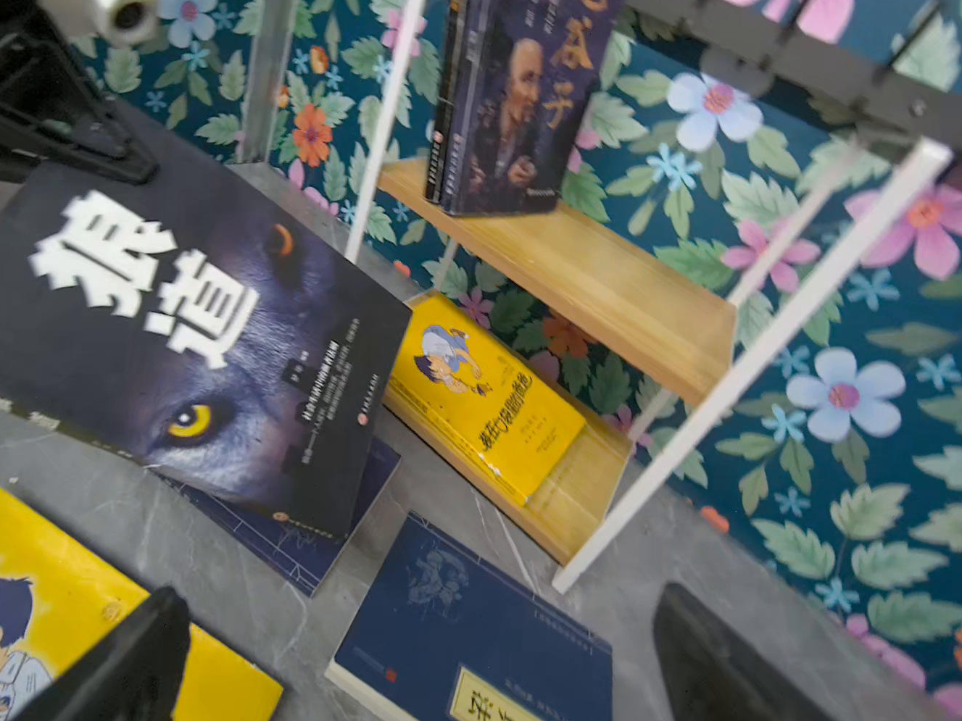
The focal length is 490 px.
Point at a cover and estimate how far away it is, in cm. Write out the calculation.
Position in the image: (154, 313)
Edge pixels: (115, 449), (230, 171)
Span in the image = sqrt((230 - 115)^2 + (449 - 171)^2) = 301 px
Real span ≈ 14.9 cm
Distance = focal length * real span / span in the image = 490 * 14.9 / 301 = 24.3 cm
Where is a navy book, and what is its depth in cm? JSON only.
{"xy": [473, 666], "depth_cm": 32.5}
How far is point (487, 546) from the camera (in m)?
0.417
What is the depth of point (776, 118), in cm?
45.8
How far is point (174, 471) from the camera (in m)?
0.231
